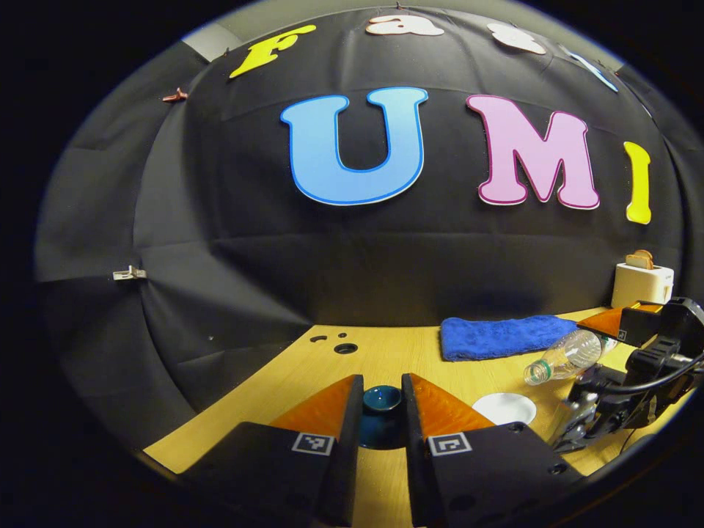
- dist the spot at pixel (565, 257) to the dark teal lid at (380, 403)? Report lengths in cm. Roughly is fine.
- They're about 57 cm apart.
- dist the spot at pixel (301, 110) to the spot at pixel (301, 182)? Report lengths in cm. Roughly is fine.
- They're about 21 cm apart.
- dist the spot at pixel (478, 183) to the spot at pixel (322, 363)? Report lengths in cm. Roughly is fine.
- They're about 53 cm apart.
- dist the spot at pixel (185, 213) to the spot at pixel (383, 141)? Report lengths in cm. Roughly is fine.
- They're about 57 cm apart.
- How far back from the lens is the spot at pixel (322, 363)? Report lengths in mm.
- It's 434 mm away.
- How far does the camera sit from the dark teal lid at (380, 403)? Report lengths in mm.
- Estimated at 110 mm.
